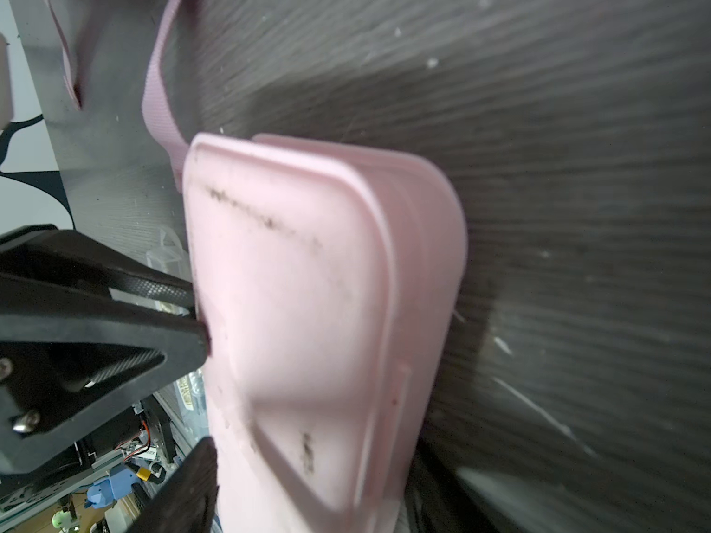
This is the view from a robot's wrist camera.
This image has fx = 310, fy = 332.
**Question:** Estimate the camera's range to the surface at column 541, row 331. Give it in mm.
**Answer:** Close to 68 mm.

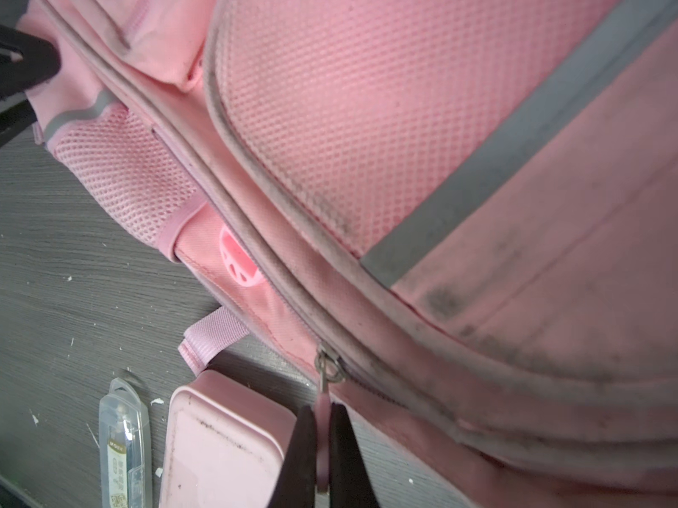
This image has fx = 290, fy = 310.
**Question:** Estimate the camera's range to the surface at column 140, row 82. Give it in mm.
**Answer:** Close to 109 mm.

